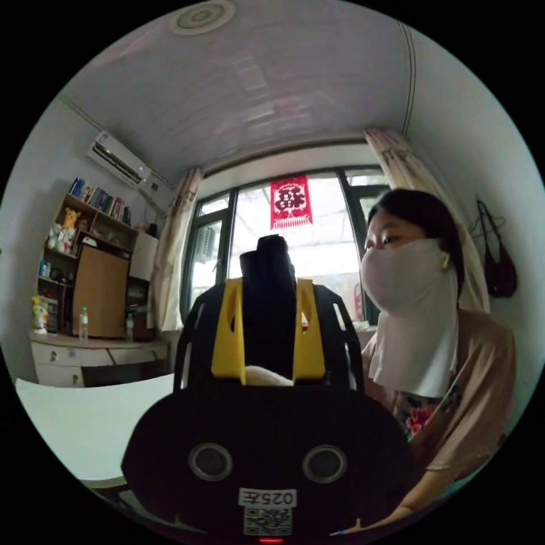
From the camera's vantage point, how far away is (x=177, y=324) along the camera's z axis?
1.45 metres

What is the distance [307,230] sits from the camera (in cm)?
162.2

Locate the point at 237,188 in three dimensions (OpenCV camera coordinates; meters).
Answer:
(-0.566, -1.315, 2.086)

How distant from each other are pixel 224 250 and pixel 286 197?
0.98 meters

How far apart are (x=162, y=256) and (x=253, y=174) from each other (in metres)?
1.56

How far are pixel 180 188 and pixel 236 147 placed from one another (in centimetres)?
90.4

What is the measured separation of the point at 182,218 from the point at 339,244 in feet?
5.65

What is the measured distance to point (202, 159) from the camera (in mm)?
1683

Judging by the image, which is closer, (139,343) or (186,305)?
(139,343)

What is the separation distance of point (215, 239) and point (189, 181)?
873 millimetres

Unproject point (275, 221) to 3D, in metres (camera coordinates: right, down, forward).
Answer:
(-0.010, -0.649, 1.781)

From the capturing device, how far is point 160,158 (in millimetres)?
1467

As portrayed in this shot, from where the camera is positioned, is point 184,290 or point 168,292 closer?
point 168,292

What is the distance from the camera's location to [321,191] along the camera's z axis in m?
1.67

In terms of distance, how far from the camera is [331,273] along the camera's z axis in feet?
4.75

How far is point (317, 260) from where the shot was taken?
1.52 metres

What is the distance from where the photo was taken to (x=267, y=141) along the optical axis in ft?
4.96

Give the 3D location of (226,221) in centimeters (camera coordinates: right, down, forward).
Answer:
(-65.6, -74.2, 195.6)

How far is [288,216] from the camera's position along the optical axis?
173.0 centimetres

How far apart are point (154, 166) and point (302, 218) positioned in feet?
7.61

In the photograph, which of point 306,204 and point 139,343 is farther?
point 306,204
